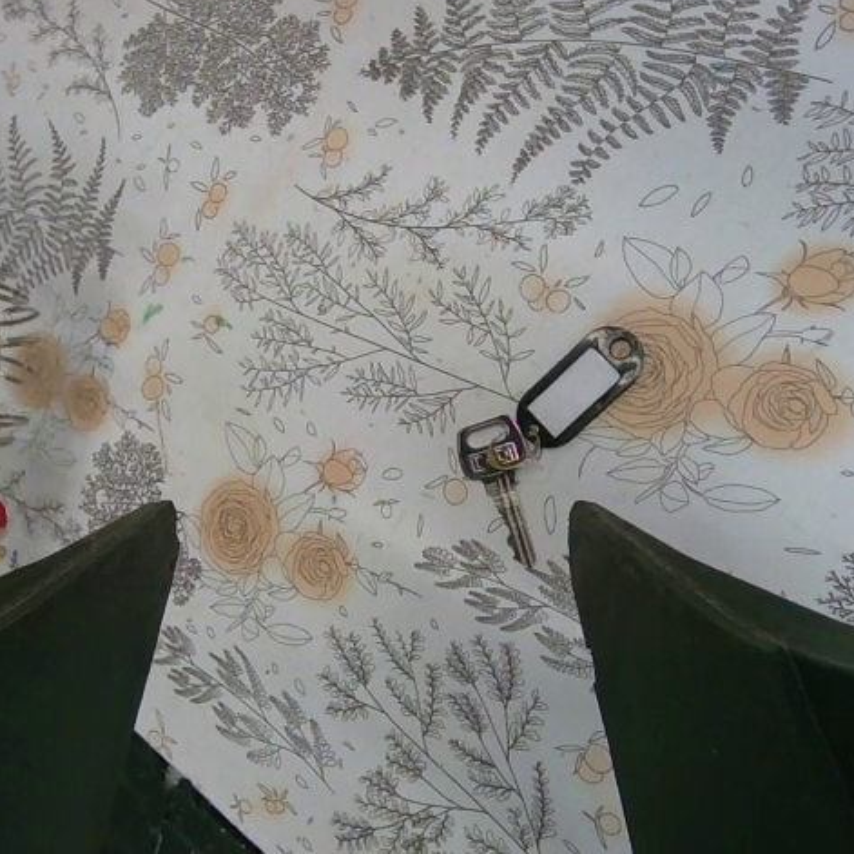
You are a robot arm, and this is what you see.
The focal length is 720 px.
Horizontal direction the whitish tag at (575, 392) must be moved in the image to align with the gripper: left.
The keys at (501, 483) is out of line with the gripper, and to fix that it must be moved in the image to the left.
